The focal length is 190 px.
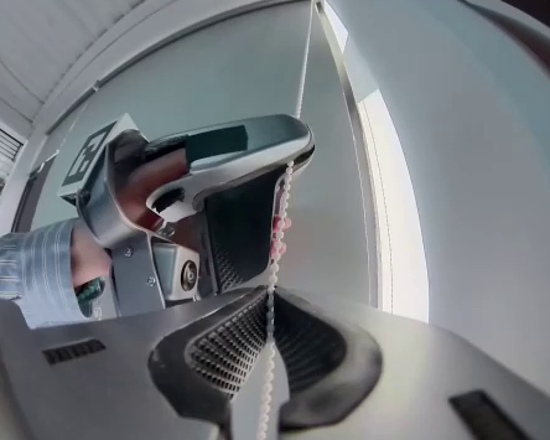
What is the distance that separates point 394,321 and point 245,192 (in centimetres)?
11.0

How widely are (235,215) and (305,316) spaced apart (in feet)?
0.256

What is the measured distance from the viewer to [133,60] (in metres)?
0.864

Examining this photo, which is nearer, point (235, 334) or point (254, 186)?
point (235, 334)

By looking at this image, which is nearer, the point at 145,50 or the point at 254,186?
the point at 254,186

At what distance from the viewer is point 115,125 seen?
0.092 meters

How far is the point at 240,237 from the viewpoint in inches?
5.07

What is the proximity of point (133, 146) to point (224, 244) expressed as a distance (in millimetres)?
87

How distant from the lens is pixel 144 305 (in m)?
0.079

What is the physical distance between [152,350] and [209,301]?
0.145ft

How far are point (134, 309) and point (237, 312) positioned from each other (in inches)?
2.13

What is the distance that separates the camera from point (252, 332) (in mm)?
95

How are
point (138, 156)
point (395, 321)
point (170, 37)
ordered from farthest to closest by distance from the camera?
point (170, 37), point (138, 156), point (395, 321)

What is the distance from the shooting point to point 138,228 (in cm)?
8.0

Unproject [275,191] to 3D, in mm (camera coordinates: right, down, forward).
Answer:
(0, -19, 123)

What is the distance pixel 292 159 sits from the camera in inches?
4.16

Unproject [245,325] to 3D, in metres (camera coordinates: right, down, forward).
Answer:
(-0.014, 0.054, 0.090)

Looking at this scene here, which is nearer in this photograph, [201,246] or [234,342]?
[234,342]

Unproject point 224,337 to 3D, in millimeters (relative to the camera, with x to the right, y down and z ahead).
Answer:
(-22, 52, 75)

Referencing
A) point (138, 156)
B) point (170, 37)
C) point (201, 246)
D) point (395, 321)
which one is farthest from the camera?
point (170, 37)

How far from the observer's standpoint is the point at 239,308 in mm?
89

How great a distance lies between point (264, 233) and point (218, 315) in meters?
0.061

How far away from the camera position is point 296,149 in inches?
3.91
